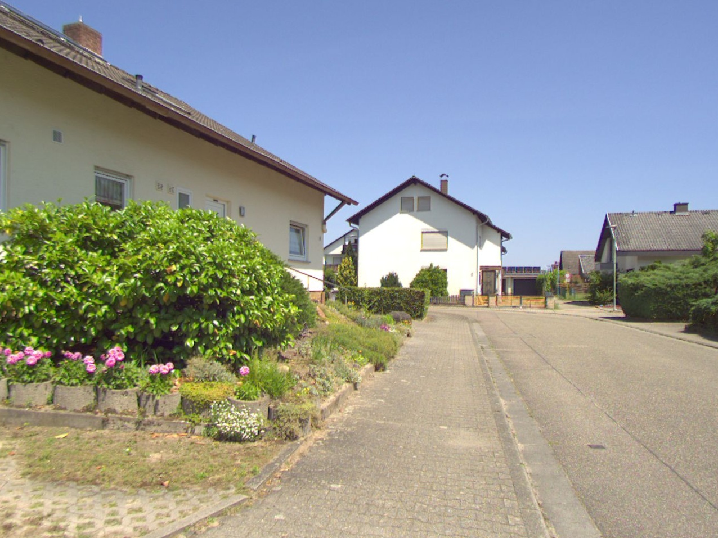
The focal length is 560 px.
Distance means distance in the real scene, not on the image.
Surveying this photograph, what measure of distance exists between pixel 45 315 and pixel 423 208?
127 feet

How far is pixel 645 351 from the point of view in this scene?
12.7m

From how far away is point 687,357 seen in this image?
1205 centimetres

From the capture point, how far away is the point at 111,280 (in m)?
5.35

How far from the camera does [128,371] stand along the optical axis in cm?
509

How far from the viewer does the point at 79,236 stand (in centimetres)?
589

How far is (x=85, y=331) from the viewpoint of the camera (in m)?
5.50

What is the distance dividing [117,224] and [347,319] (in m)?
7.12

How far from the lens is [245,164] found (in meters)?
13.7

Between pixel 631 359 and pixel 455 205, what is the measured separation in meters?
31.7

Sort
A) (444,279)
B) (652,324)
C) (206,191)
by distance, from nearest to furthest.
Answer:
(206,191) < (652,324) < (444,279)

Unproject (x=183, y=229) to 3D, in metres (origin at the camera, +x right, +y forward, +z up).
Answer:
(-1.81, 5.65, 0.39)

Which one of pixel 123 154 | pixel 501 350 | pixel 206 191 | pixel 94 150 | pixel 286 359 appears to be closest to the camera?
pixel 286 359

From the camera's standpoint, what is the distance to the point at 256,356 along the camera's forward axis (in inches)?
214

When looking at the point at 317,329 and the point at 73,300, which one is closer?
the point at 73,300

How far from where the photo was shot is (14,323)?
5.47m

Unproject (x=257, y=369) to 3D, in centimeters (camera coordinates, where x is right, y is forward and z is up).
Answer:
(-111, 604, -106)

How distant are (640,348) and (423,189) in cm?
3056

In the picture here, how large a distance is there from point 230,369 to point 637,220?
44.3 meters

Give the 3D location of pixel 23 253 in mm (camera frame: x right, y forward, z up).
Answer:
(-3445, 5581, 149)

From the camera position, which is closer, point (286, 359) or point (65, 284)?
point (65, 284)

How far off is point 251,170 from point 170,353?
889cm

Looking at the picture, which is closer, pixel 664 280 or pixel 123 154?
pixel 123 154
